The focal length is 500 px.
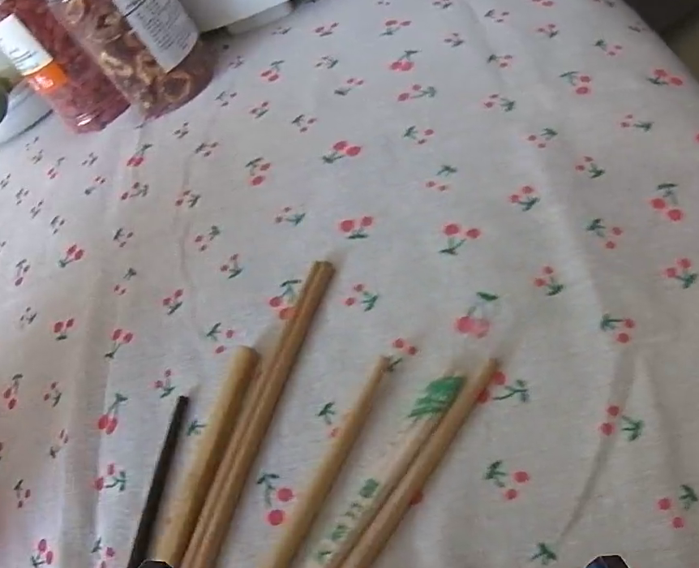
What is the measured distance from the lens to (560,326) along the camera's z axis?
0.190 metres

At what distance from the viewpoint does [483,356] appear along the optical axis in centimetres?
19.3

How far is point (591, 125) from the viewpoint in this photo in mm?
233

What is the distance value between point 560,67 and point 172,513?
251 millimetres

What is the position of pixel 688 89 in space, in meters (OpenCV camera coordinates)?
(0.149, -0.095, 0.232)

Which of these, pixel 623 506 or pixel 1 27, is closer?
pixel 623 506

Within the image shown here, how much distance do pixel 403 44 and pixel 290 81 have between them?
0.062 m

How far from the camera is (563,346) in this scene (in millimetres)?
185

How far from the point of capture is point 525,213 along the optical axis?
0.720 ft

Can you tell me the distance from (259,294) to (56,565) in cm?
13.9

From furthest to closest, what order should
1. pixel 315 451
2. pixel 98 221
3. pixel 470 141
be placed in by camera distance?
pixel 98 221 > pixel 470 141 > pixel 315 451

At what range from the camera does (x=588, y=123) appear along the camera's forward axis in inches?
9.22

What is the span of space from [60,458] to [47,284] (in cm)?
10.5

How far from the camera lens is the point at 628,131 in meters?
0.225

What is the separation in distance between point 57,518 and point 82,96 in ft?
0.821

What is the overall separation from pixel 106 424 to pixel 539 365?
172 mm

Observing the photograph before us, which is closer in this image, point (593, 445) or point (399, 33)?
point (593, 445)

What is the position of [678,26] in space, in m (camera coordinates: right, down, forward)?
(0.412, -0.357, 0.648)

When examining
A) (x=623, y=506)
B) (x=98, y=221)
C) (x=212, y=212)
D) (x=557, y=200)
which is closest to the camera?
(x=623, y=506)

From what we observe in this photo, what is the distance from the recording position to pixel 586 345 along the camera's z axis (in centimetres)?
18.2

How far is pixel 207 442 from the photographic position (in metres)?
0.204

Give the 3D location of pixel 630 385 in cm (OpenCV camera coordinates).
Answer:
(8.7, 2.9, 17.0)

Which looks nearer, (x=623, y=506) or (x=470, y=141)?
(x=623, y=506)
